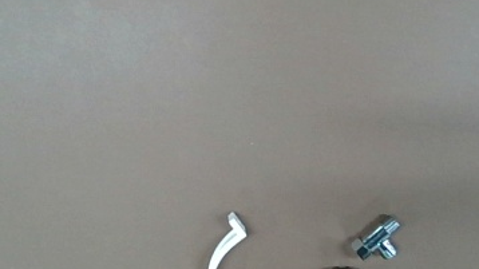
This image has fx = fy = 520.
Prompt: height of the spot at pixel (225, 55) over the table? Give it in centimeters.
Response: 0.0

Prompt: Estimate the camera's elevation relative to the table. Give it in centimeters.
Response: 58.8

